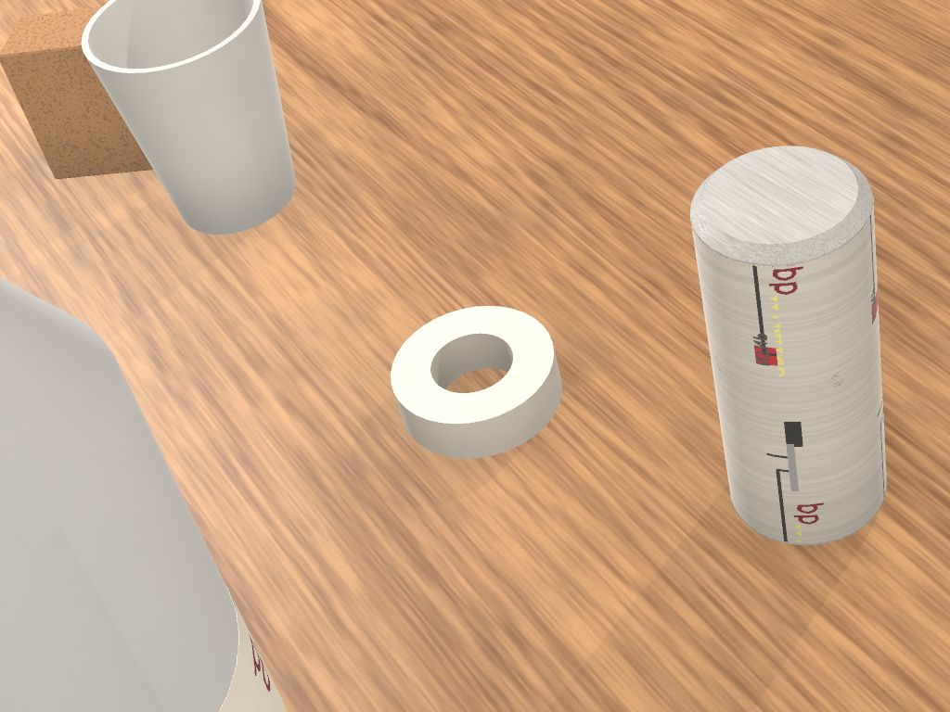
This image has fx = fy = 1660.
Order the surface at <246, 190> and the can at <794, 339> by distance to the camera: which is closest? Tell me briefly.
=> The can at <794, 339>, by the look of it.
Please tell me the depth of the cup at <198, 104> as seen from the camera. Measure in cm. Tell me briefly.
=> 69.3 cm, roughly.
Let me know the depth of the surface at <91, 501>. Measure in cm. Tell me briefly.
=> Close to 31.3 cm.
